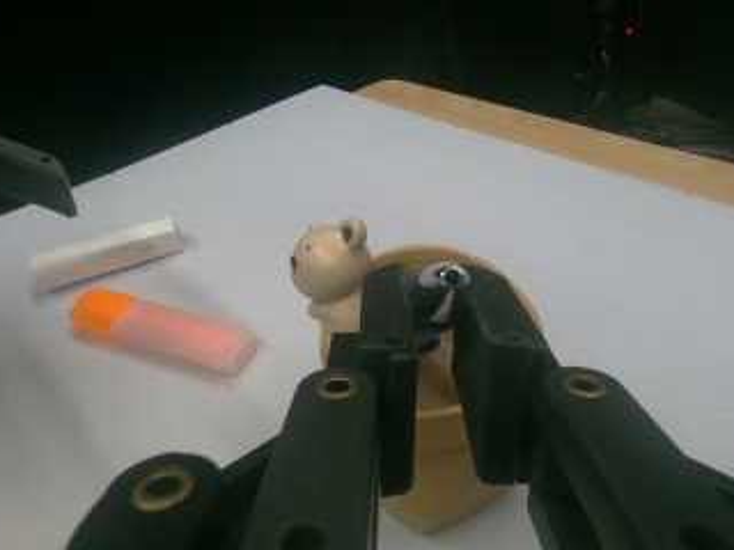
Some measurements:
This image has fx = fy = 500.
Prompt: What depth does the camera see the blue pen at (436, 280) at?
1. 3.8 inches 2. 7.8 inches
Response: 1

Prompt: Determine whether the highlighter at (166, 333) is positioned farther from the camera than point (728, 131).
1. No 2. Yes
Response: 1

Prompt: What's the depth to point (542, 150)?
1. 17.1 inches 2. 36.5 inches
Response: 1

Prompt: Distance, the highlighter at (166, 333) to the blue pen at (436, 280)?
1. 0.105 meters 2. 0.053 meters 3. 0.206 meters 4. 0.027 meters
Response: 3

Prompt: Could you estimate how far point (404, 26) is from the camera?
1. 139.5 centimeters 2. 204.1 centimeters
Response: 1

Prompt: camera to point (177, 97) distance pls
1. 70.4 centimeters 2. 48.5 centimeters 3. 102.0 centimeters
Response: 3

